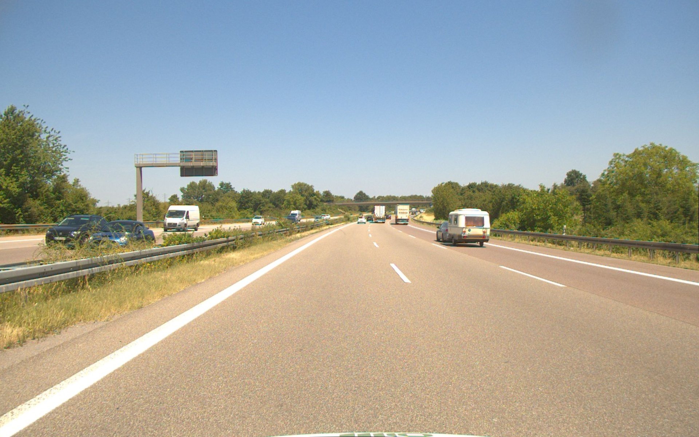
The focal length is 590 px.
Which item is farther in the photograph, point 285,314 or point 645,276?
point 645,276

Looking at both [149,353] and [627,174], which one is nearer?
[149,353]

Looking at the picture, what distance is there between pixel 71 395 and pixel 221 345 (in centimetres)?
215

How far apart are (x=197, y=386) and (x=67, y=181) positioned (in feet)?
181

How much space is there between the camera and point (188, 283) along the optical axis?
1354 cm

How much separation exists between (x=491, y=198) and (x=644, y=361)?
220 ft

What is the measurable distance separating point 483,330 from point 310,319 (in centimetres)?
256

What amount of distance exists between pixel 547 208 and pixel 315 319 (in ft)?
164

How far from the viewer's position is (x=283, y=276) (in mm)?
15331

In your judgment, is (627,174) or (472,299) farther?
(627,174)

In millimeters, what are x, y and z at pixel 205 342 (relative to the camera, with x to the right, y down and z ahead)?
(-1853, 1499, 7257)

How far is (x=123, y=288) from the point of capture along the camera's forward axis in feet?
36.0

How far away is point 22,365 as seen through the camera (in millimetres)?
5992

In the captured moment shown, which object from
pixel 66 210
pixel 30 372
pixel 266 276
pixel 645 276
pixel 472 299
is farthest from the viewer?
pixel 66 210

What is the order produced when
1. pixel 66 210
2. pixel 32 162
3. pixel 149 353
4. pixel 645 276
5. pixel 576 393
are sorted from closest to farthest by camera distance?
pixel 576 393
pixel 149 353
pixel 645 276
pixel 32 162
pixel 66 210

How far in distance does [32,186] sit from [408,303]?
160 feet

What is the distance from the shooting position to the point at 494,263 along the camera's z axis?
2106 centimetres

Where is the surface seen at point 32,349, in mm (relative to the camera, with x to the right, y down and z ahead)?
(-3809, 1517, 6941)

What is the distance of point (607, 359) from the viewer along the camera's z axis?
21.7 ft

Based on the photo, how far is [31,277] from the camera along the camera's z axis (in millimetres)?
9253

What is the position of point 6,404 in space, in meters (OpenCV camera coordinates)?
(-2.84, 1.48, 4.80)

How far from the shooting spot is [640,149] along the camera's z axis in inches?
3061

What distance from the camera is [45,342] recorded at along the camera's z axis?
7367 millimetres
